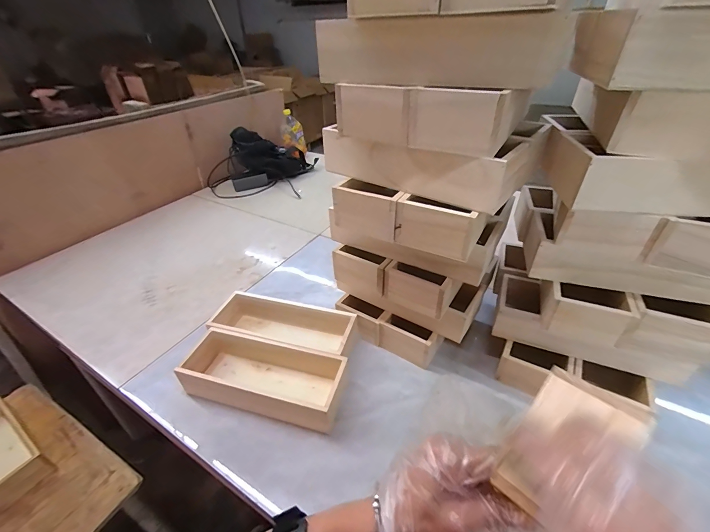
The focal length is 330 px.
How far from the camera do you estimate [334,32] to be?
0.39 metres

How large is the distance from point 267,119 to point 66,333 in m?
1.10

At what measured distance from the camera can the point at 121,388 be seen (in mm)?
590

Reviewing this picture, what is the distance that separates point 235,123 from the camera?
1315mm

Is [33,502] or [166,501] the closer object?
[33,502]

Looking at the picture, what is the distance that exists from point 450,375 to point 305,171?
1119mm

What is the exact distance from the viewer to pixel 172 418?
1.829 feet

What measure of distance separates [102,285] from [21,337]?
573 mm

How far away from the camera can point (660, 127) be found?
341mm

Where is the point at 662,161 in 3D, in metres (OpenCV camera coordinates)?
(0.325, -0.111, 0.348)

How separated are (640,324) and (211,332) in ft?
2.21

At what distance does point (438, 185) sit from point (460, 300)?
9.28 inches

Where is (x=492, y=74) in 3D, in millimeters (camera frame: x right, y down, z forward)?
(145, -202, 347)

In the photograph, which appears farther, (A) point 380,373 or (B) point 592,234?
(A) point 380,373

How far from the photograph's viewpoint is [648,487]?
15.6 centimetres

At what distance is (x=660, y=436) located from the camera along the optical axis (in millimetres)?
492

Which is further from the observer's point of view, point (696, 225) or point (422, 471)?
point (696, 225)

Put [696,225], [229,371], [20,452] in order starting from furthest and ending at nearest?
[20,452], [229,371], [696,225]

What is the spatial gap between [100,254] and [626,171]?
1210mm

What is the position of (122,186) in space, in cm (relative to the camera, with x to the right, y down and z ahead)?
(-81.7, -27.8, 115.5)

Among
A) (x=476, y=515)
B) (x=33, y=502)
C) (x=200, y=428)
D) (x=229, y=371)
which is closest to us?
(x=476, y=515)

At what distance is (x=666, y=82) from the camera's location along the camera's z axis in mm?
309

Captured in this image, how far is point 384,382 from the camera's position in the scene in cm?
57.9
